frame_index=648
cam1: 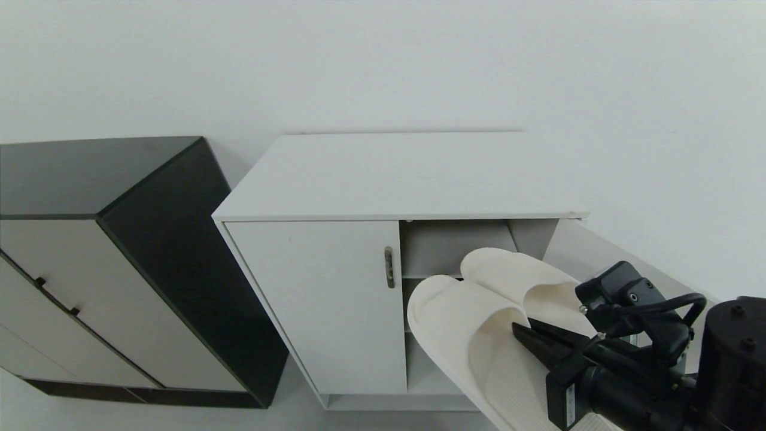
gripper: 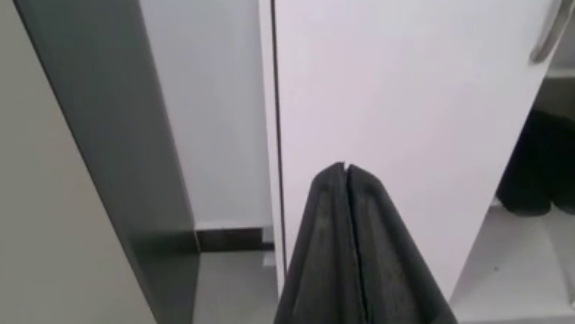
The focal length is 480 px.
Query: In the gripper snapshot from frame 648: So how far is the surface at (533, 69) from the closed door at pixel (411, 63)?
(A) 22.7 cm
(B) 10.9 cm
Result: B
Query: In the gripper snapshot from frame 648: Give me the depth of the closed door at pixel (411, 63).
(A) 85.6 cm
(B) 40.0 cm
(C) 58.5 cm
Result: B
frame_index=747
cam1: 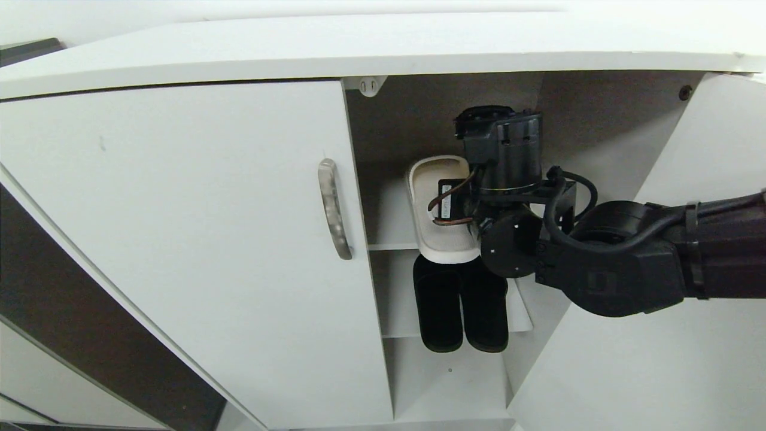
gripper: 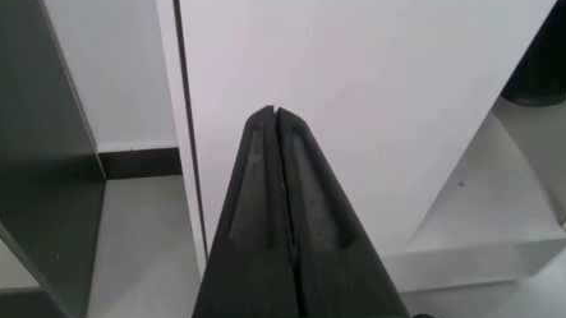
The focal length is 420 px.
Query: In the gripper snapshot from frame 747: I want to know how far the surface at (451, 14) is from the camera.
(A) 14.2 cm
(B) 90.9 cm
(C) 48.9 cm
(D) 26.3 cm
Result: D
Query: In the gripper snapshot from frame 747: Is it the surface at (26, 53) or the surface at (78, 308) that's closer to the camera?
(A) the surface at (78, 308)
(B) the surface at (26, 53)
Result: B
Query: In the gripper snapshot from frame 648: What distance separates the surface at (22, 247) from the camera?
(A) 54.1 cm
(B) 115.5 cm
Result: A
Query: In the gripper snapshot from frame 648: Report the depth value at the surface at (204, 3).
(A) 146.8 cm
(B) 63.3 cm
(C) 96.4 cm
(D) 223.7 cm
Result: B
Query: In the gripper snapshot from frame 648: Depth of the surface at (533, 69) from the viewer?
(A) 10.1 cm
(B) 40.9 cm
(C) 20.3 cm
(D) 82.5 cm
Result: B
